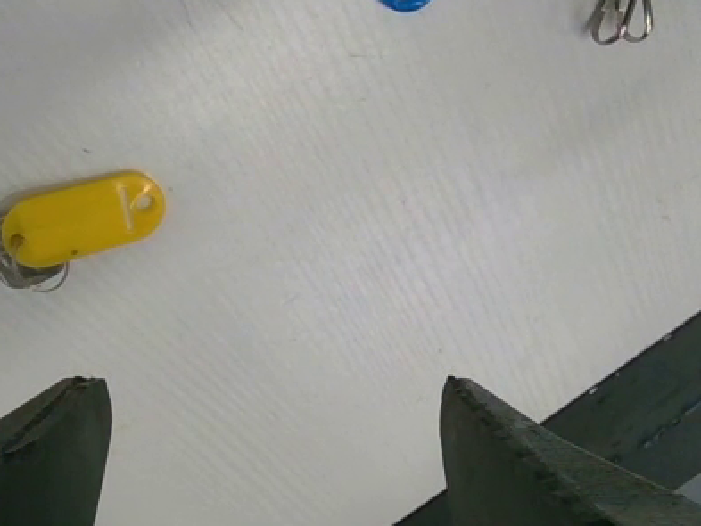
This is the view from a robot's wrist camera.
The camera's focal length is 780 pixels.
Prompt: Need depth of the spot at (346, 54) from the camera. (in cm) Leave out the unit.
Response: 24.2

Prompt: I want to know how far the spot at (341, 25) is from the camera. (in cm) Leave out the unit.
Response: 23.7

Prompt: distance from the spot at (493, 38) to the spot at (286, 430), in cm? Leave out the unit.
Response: 16.6

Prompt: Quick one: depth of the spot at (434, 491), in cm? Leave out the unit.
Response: 37.0

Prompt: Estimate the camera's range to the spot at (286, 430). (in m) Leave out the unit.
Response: 0.310

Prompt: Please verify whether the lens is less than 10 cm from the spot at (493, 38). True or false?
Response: False.

